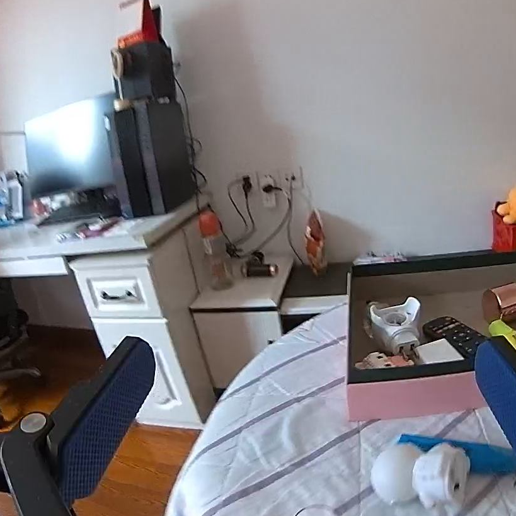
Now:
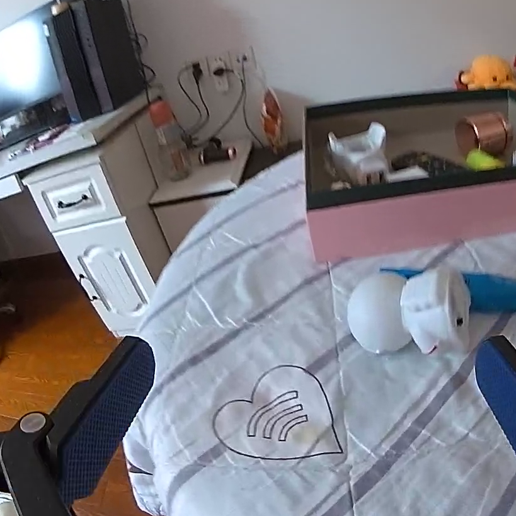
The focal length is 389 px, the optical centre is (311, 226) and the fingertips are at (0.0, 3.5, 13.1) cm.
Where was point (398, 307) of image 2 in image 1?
[410, 474]
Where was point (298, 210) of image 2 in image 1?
[338, 368]
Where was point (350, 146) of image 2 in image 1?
[388, 318]
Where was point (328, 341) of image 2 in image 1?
[353, 490]
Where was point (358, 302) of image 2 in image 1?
[380, 468]
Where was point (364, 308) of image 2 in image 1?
[385, 473]
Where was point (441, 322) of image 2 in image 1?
[441, 490]
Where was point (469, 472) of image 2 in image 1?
out of view
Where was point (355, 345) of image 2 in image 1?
[374, 495]
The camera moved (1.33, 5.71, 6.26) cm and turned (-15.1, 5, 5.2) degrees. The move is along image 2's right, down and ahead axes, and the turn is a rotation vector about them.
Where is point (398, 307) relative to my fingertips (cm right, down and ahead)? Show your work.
Same point in image 1: (410, 474)
Lens distortion: too large to triangulate
Estimated depth ≈ 19.8 cm
Right of the camera ≈ 4.6 cm
Down from the camera ≈ 4.2 cm
From the fingertips = (right, down, depth) − fingertips = (4.6, 4.2, 19.8) − (0.0, 3.5, 13.1) = (4.6, 0.7, 6.7) cm
Between the fingers? no
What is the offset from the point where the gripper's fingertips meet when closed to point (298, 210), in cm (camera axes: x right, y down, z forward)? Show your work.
Same point in image 1: (338, 368)
Lens distortion: too large to triangulate
Estimated depth ≈ 36.8 cm
Right of the camera = (x − centre x) × depth ÷ focal length = (298 − 311) × 36.8 ÷ 389 = -1.2 cm
Down from the camera = (y − centre y) × depth ÷ focal length = (210 − 226) × 36.8 ÷ 389 = -1.5 cm
From the fingertips = (right, down, depth) − fingertips = (-1.2, -1.5, 36.8) − (0.0, 3.5, 13.1) = (-1.2, -5.0, 23.7) cm
Between the fingers? no
